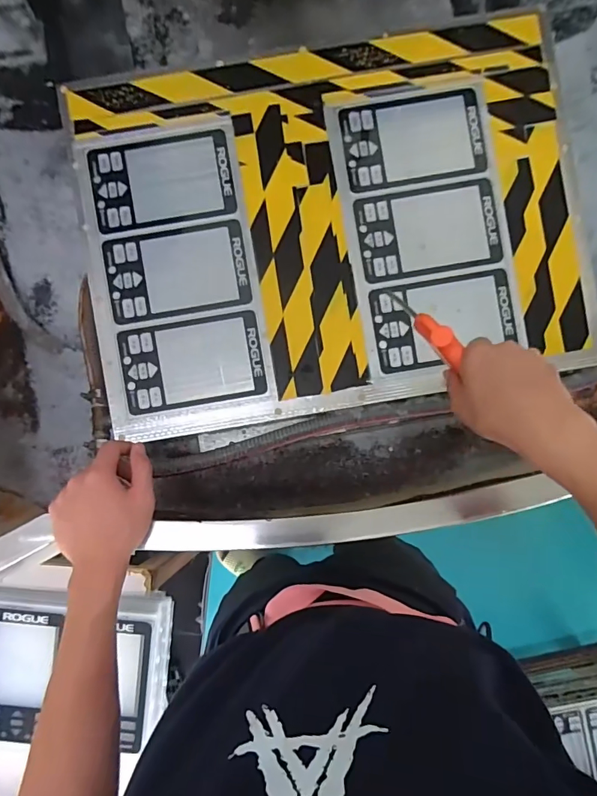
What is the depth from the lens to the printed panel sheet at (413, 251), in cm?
61.8
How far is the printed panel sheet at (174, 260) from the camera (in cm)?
61.5
